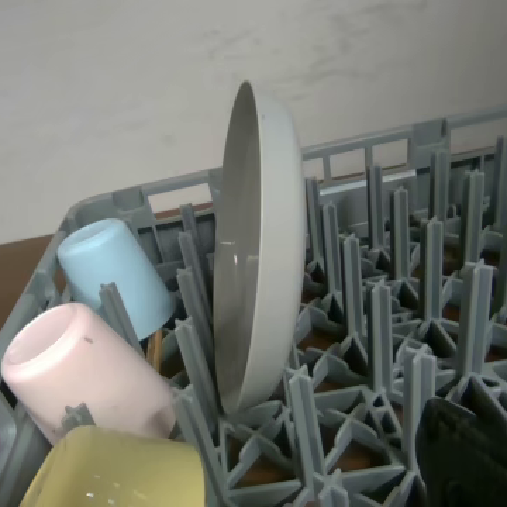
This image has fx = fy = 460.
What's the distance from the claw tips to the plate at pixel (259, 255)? I estimate 8.4cm.
